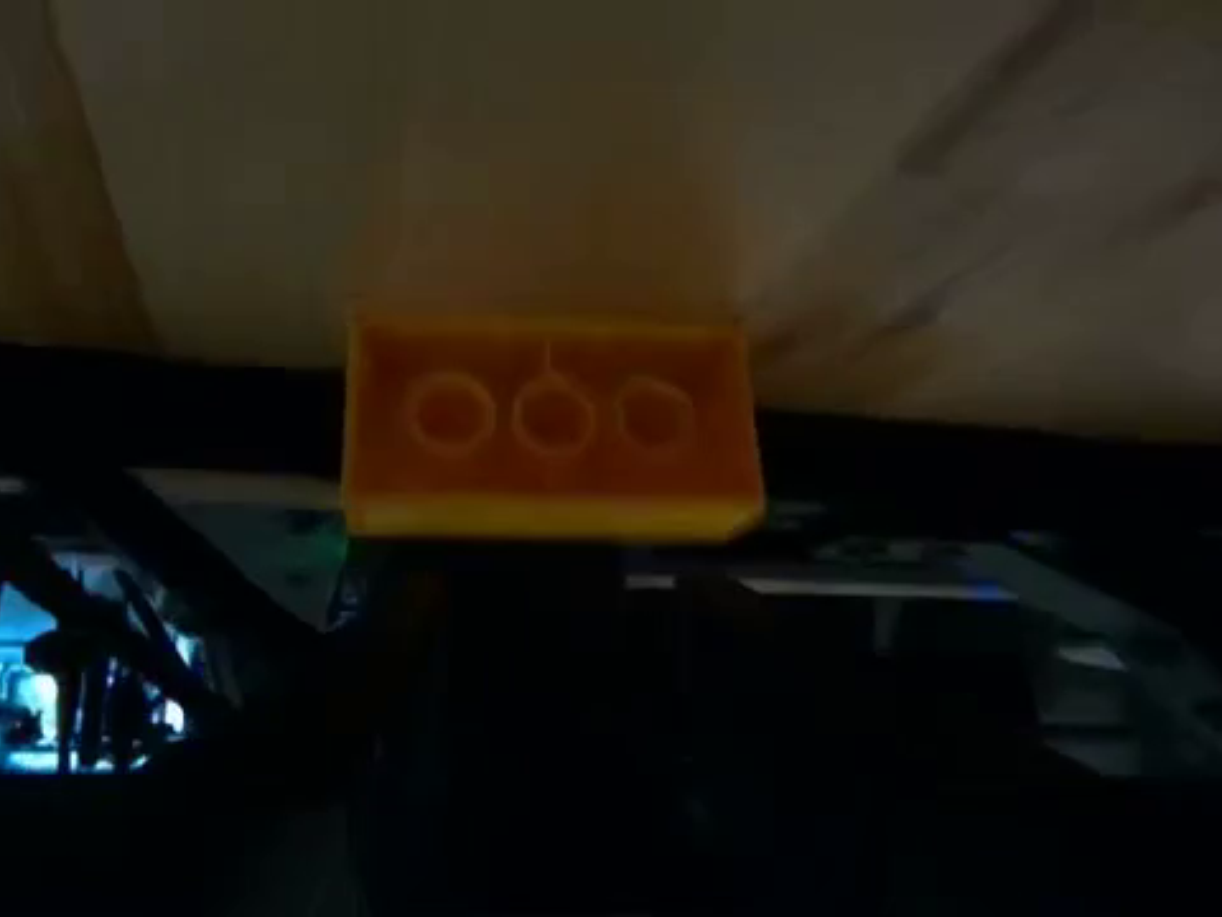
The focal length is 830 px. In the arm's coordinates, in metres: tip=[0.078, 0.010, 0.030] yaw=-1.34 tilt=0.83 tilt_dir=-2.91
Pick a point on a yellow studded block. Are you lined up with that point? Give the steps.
Yellow studded block: pixel (548, 426)
Spot straight below the gripper: (564, 421)
Gap right in the picture ≈ -0.002 m
Gap up in the picture ≈ -0.004 m
Picture right, in the arm's axes = (cos(yaw), sin(yaw)) = (cos(-1.34), sin(-1.34)) = (0.229, -0.973)
Picture up, in the arm's axes = (-sin(yaw), cos(yaw)) = (0.973, 0.229)
Move = gap right × picture right + gap up × picture up = -0.002 × (0.229, -0.973) + (-0.004) × (0.973, 0.229) = (-0.004, 0.001) m
New position = tip + move = (0.078, 0.010) + (-0.004, 0.001) = (0.074, 0.011) m
Distance to move = √((-0.004)² + 0.001²) = 0.004 m
Lined up (within 0.02 m)? 0.004 < 0.02, so yes
